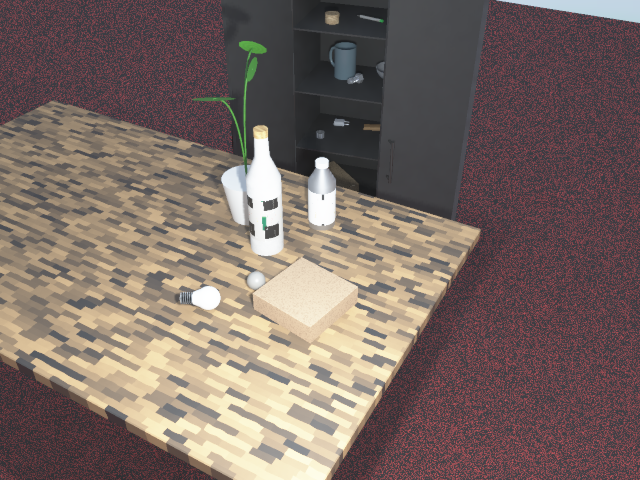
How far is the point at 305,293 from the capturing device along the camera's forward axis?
1.307m

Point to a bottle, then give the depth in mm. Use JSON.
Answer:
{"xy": [264, 198], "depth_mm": 1382}

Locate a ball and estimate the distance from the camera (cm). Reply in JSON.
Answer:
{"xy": [256, 280], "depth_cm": 135.6}

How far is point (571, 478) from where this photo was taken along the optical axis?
6.002ft

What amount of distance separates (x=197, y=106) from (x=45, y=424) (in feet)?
7.221

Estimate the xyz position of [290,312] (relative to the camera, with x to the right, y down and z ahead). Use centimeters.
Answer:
(-5.7, 14.1, 126.3)

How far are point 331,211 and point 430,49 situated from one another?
0.726 m

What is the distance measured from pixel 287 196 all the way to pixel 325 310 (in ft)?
1.589

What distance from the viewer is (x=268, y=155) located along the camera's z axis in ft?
4.443

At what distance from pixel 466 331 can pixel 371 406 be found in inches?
48.06

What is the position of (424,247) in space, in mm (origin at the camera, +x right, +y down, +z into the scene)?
(242, 17, 1502)

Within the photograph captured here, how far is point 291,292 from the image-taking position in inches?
51.54

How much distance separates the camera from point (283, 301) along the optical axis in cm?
128.8

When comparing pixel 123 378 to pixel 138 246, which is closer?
pixel 123 378

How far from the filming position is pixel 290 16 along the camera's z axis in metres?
2.130

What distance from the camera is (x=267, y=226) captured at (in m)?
1.427

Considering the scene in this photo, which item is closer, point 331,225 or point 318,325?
point 318,325

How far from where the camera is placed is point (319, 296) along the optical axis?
130.0cm

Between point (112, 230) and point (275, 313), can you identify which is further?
point (112, 230)
